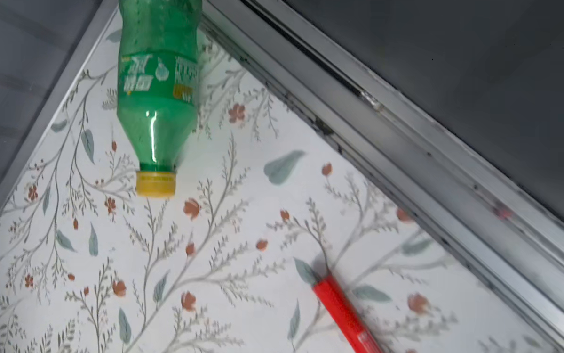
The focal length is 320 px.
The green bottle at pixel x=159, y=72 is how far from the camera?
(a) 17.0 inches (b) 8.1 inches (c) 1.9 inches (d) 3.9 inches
b
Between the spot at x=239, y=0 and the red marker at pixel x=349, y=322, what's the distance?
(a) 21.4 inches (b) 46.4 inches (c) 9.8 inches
c
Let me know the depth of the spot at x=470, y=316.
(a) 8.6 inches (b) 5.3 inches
a
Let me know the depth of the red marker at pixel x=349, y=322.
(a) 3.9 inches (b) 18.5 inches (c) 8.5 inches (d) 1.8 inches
c
